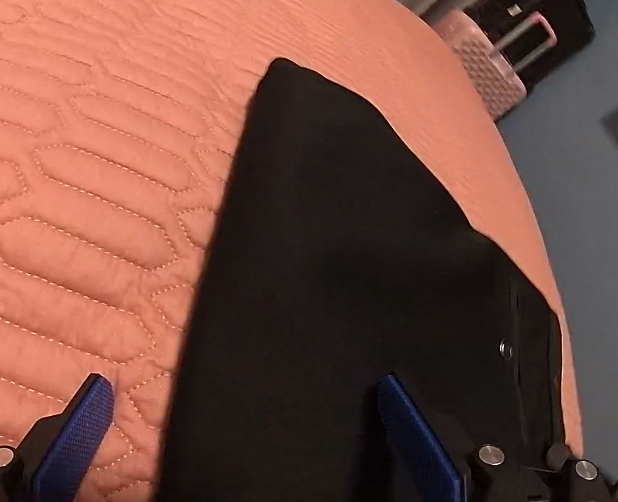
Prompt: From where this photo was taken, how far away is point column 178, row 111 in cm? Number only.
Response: 20.2

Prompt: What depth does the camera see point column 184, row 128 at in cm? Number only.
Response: 19.8

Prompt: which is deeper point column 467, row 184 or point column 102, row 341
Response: point column 467, row 184

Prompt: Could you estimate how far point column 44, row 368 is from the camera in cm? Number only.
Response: 10.4

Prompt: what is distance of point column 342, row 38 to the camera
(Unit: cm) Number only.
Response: 45.5

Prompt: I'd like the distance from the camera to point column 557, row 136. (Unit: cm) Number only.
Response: 116.9

